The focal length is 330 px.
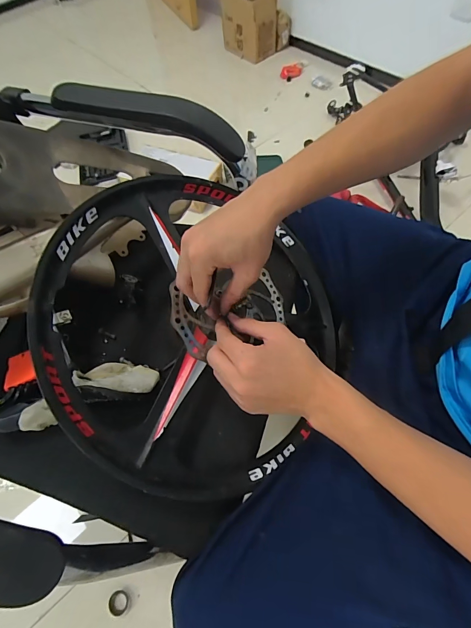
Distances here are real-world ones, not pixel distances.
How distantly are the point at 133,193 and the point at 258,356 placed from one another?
0.277 meters

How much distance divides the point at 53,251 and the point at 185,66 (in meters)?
1.864

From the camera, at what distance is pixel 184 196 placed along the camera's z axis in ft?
1.548

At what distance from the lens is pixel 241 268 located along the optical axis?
0.326 m

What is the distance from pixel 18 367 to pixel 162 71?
185.5cm

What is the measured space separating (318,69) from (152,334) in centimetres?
176.2

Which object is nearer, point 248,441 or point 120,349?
point 248,441

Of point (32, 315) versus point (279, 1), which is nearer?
point (32, 315)

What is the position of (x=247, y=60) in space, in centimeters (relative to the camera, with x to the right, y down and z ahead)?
(6.5, -135.1, 176.2)

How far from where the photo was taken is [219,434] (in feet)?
1.350

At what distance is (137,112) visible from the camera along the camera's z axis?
44.0 centimetres

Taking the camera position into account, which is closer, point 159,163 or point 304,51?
point 159,163

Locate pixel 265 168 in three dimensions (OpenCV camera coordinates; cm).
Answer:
(12.3, -59.4, 135.0)

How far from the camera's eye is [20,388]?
0.456 meters

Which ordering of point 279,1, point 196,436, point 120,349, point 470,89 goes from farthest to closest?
point 279,1 > point 120,349 > point 196,436 > point 470,89

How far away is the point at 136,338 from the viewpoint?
507 millimetres

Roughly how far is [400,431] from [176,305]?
24.6 centimetres

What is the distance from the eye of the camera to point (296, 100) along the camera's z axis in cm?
157.8

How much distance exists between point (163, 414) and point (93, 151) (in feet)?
1.264

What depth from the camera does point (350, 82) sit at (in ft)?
4.284

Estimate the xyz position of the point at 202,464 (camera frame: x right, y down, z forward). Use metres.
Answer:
(-0.038, 0.174, 0.381)

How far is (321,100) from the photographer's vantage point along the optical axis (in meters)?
1.547

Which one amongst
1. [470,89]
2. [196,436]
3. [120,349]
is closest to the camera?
[470,89]
